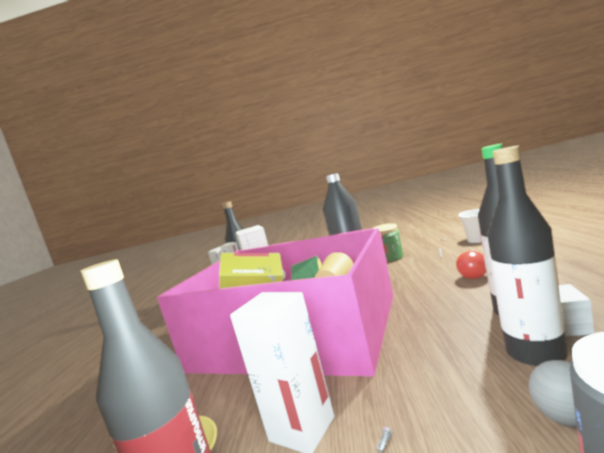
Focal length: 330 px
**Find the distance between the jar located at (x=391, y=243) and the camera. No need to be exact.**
That's 1010 mm.

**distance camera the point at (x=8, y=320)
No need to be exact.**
1569 mm, roughly.

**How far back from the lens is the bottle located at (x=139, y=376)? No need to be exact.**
About 290 mm.

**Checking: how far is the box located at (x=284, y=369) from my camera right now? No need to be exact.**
Its depth is about 389 mm.

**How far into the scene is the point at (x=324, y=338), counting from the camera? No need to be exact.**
It's 538 mm away.

